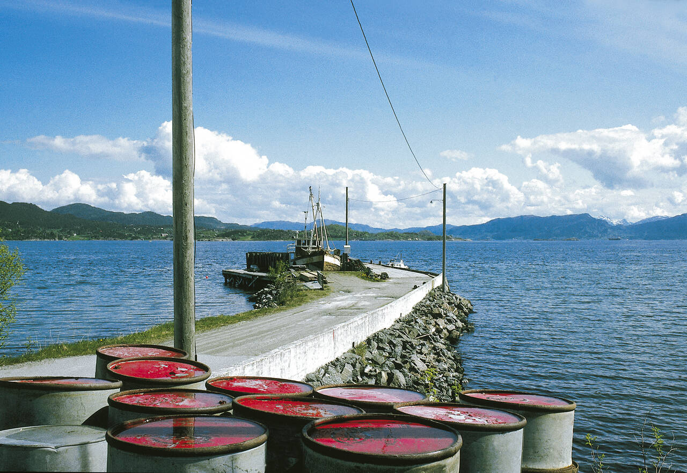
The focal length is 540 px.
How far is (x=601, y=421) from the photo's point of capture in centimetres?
1483

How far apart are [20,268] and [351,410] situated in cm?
1194

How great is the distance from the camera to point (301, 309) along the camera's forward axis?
21609 mm

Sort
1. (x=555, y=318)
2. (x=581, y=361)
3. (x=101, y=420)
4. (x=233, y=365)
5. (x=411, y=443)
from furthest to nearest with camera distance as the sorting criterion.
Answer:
(x=555, y=318)
(x=581, y=361)
(x=233, y=365)
(x=101, y=420)
(x=411, y=443)

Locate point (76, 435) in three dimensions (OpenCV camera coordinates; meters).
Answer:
(-1.97, 1.47, 3.97)

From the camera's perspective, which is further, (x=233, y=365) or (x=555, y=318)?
(x=555, y=318)

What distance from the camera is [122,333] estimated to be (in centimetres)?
2498

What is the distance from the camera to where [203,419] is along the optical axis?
411 centimetres

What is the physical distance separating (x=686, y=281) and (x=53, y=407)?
69792 mm

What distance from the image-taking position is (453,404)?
5047 mm

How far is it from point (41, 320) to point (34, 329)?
3692 mm

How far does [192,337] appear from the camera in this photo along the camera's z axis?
6875 mm

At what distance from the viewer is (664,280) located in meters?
62.6

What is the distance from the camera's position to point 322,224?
5628 centimetres

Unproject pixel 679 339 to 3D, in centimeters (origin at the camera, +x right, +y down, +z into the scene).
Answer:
(1640, 504, 2634)

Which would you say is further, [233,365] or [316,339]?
[316,339]

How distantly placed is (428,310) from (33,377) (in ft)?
78.3

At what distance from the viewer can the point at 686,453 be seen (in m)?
12.7

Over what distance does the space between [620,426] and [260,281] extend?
3538 centimetres

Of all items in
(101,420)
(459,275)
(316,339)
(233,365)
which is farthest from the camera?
(459,275)

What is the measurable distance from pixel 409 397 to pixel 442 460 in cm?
192

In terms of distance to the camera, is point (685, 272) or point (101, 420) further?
point (685, 272)

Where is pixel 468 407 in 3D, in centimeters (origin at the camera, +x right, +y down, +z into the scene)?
(115, 157, 495)
